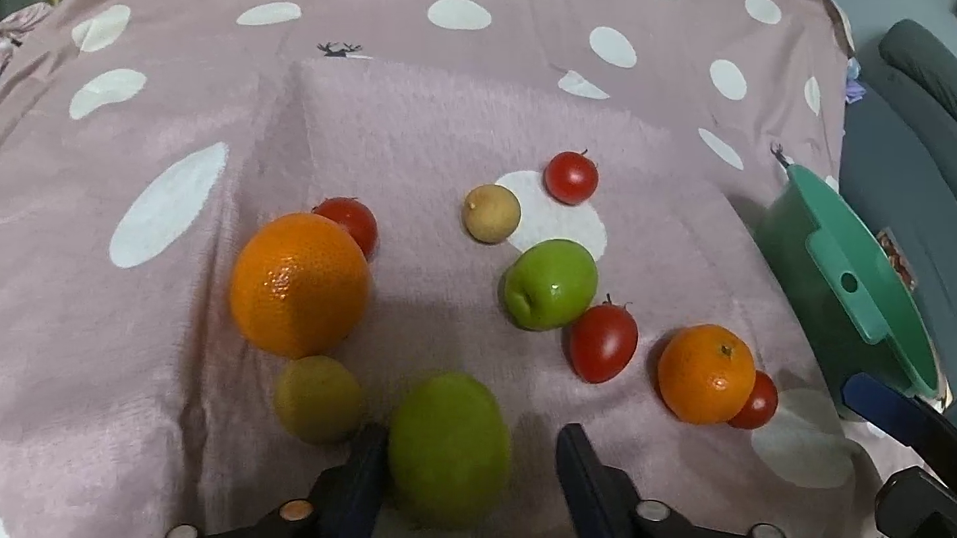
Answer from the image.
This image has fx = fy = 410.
After a horizontal mirror of the image, is the green apple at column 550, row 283 found to the left or right of the big orange at column 301, row 277? Answer: left
Which direction should the green apple be nudged, left or right, to bring it sideways toward the big orange at column 301, row 277 in the picture? Answer: left
If an ultrasonic sensor beside the lens pinged both, which echo would return first: the big orange at column 301, row 277 or the red tomato at column 572, row 176? Answer: the big orange
If the photo is trimmed a little at a time from the bottom, which of the red tomato at column 572, row 176 or the big orange at column 301, row 277 gets cut off first? Answer: the big orange
